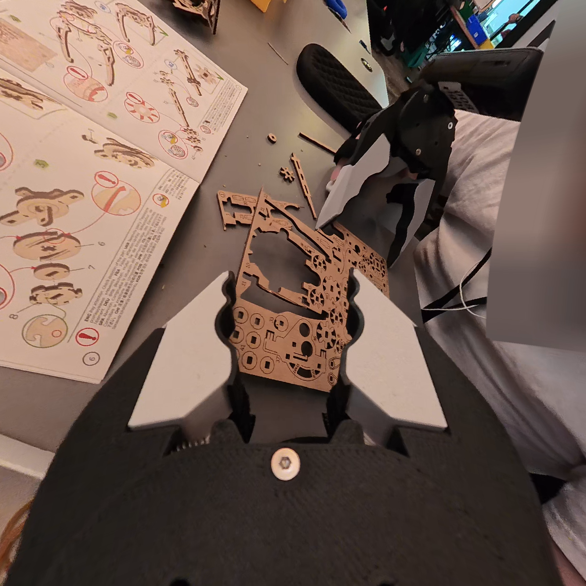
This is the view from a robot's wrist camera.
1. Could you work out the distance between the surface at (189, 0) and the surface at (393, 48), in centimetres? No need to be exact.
They're about 229 centimetres apart.
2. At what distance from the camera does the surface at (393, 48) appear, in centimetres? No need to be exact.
I'd say 178 centimetres.
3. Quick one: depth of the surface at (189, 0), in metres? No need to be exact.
Looks like 0.24 metres.
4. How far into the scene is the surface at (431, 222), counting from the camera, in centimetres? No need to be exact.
Around 37 centimetres.
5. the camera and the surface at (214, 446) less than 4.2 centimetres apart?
No
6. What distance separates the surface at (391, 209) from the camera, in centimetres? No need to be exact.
30 centimetres from the camera.
